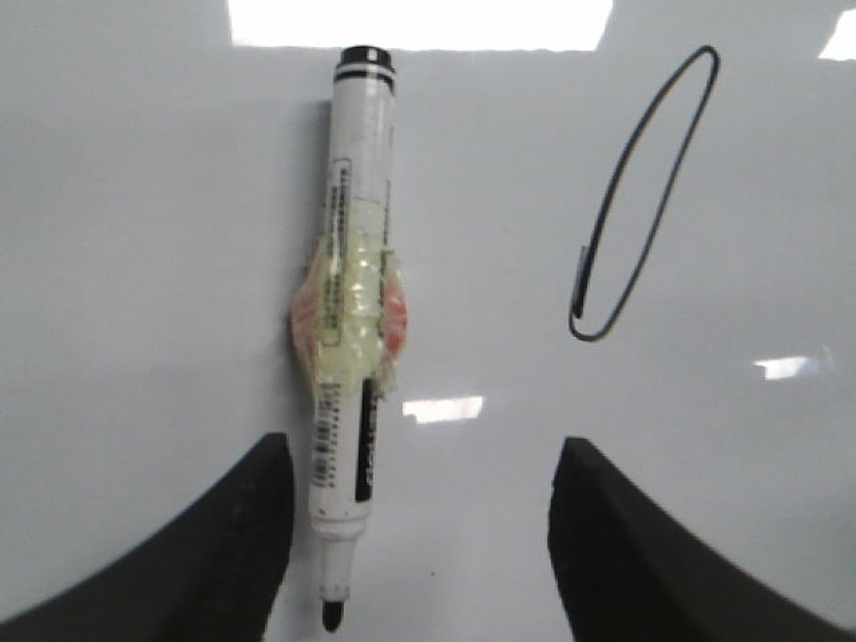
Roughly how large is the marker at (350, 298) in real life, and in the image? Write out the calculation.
Physical span ≈ 13.5 cm
Opposite edges: (342, 609), (357, 48)
Span in pixels = √((357 − 342)² + (609 − 48)²) = 561 px
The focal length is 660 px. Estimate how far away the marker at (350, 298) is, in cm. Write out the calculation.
Distance = focal length × physical span ÷ span in pixels = 660 × 13.5 ÷ 561 = 15.9 cm
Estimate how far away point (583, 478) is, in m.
0.098
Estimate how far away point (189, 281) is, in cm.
17.7
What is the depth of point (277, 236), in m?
0.183
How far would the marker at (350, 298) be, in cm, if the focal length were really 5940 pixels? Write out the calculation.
Distance = focal length × physical span ÷ span in pixels = 5940 × 13.5 ÷ 561 = 142.9 cm
